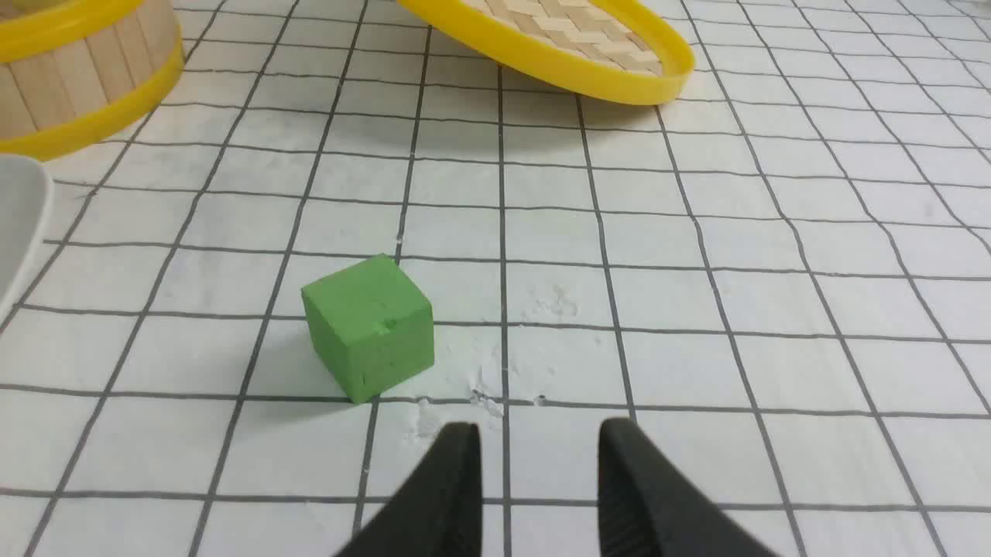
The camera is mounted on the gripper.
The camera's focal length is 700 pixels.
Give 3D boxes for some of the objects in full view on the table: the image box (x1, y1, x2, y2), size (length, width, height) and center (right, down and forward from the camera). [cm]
green cube: [302, 255, 434, 403]; [3.6, 3.3, 3.6]; [-4.7, 2.1, 26.0] cm

